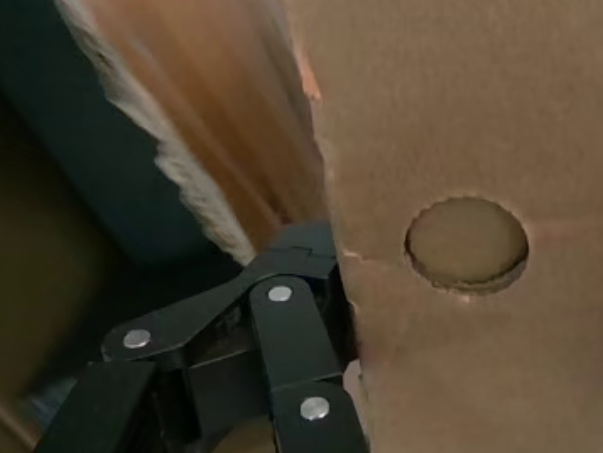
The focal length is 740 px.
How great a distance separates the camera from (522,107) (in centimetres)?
10.6

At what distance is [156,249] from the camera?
574mm

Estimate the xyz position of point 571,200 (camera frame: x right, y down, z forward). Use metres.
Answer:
(0.043, -0.004, 0.112)

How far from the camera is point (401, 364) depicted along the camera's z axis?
133mm

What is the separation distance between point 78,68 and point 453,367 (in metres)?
0.42

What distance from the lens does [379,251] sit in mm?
123

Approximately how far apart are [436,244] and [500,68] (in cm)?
3.2

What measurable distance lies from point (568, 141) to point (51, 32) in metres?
0.44

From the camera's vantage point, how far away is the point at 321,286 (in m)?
0.13

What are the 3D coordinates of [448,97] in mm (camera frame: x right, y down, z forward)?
(22, -19, 108)

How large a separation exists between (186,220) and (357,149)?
448 millimetres

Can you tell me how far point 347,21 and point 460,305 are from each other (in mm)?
52

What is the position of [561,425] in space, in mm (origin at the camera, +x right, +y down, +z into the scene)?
(49, 37, 134)

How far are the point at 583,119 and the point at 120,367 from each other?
0.255ft

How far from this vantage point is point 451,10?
10.2 centimetres

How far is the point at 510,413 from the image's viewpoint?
0.13 meters

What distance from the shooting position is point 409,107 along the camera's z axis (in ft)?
0.36

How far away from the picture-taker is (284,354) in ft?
0.37
